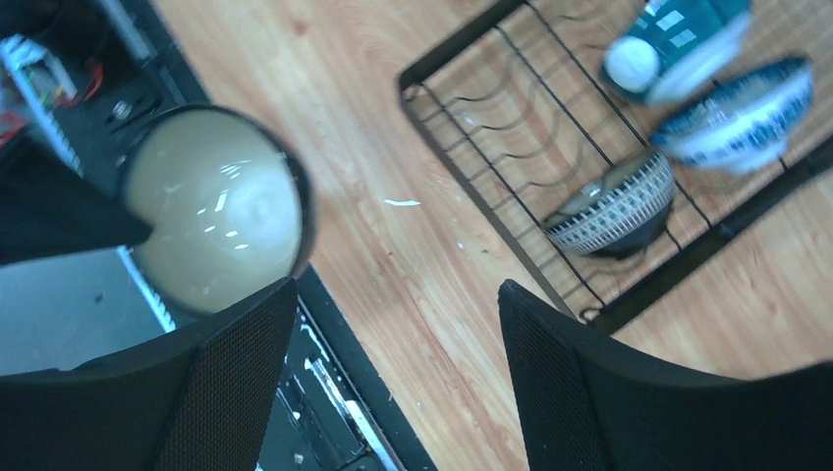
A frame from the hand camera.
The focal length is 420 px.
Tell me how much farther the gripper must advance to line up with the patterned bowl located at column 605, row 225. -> About 5.0 in.
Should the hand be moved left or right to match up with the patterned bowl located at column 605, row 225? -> Right.
